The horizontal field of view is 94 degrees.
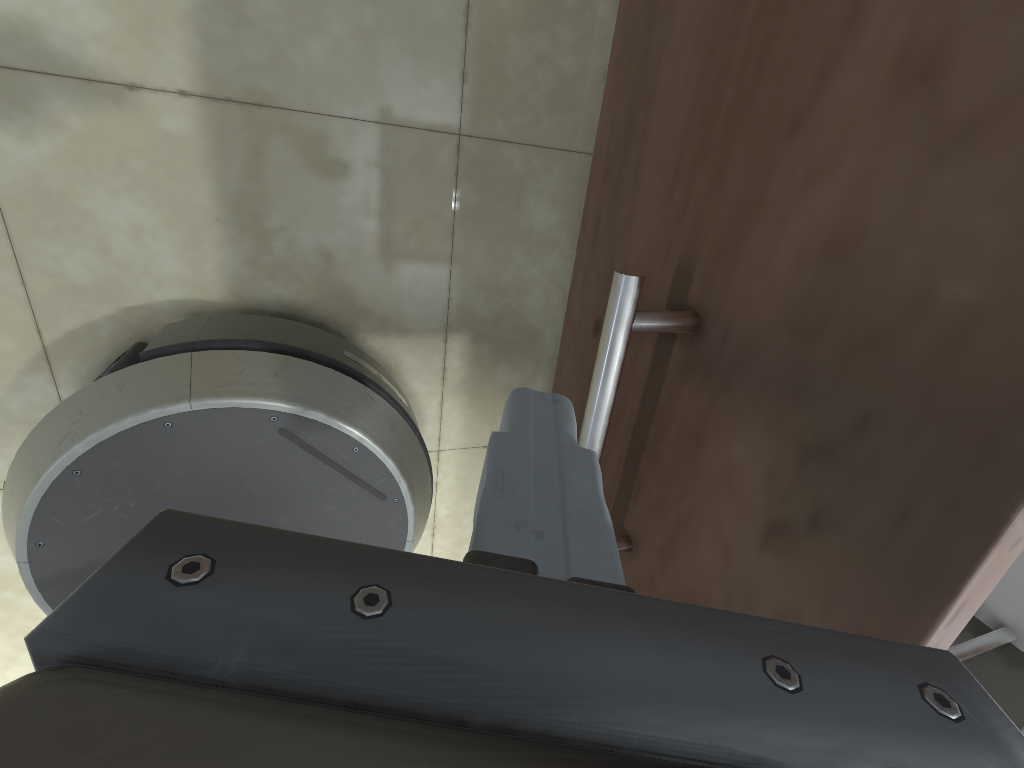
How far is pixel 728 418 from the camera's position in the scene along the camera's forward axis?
0.19 meters

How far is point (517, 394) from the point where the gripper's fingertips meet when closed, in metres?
0.01

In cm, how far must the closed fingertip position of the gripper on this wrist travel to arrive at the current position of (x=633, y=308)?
6.8

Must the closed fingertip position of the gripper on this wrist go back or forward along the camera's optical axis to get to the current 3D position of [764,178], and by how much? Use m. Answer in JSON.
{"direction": "forward", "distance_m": 0.020}

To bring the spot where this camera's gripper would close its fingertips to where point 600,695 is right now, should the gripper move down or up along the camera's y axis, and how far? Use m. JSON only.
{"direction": "down", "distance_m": 0.023}

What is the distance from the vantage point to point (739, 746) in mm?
49

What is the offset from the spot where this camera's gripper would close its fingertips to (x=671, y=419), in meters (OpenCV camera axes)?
(0.068, 0.006, 0.073)

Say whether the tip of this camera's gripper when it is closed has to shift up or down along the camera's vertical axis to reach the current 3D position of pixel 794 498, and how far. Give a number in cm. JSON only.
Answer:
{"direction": "down", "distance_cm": 2.9}

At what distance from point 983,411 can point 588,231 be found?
211 millimetres

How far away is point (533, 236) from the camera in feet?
2.87

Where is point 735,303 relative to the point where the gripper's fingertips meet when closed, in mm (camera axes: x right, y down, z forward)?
(80, -42, 34)

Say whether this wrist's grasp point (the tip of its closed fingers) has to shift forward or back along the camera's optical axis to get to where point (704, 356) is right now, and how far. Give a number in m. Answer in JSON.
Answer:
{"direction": "forward", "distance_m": 0.051}

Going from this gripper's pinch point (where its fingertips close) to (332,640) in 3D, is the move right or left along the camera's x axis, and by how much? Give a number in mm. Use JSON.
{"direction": "left", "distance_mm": 26}

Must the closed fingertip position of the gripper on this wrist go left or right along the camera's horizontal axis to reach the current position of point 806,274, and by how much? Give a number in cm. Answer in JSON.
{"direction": "right", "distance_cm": 9.0}

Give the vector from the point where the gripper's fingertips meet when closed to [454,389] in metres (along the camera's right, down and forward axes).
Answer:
(-0.123, 0.000, 0.807)

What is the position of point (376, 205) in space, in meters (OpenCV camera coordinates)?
(-0.217, -0.286, 0.764)

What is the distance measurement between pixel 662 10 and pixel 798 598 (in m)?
0.25

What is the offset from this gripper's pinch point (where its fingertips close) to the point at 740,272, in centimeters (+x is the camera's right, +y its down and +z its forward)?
(8.1, -5.4, 3.2)

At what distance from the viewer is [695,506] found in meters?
0.21

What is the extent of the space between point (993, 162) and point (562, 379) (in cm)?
23.6
